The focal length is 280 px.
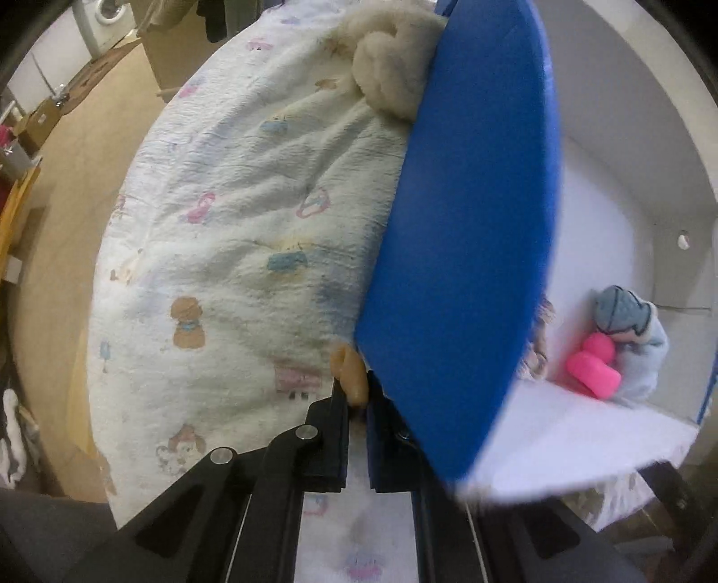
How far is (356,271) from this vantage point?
14.1 cm

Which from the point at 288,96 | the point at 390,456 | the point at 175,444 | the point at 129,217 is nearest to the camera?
the point at 390,456

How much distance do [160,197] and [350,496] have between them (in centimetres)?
21.2

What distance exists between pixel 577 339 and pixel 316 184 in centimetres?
22.0

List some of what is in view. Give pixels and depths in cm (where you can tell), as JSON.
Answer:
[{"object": "wooden floor", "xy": [67, 180]}, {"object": "printed bedspread", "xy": [234, 233], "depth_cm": 13.6}, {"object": "cream fluffy plush", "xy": [391, 67]}]

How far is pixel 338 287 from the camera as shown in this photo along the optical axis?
0.453 feet

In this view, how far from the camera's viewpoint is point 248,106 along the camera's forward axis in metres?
0.14

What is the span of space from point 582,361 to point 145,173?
13.14 inches

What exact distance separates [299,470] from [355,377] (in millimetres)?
42

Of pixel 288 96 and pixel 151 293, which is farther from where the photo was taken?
pixel 288 96

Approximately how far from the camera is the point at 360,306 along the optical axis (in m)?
0.14

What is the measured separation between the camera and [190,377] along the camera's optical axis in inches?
4.67

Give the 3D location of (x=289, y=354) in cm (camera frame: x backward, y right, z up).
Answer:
(-13.0, -3.3, -2.4)

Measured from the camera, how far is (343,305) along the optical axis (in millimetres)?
138

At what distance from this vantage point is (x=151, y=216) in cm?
13.4

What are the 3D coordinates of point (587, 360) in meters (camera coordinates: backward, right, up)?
(-0.139, 0.160, -0.038)

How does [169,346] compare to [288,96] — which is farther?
[288,96]

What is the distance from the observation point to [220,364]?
0.405 ft
